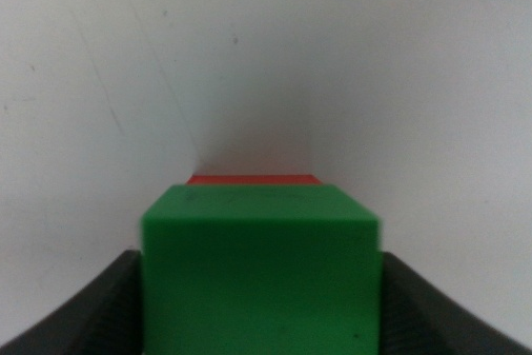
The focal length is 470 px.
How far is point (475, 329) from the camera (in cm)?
8.1
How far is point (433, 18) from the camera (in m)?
0.184
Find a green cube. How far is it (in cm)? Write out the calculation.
Pixel: (263, 255)
Edges: (142, 270), (380, 270)
Apparent span = 380 - 142 = 238 px
True span ≈ 5.2 cm
Distance = focal length · true span / apparent span = 470 · 5.2 / 238 = 10.3 cm
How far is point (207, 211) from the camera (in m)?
0.113
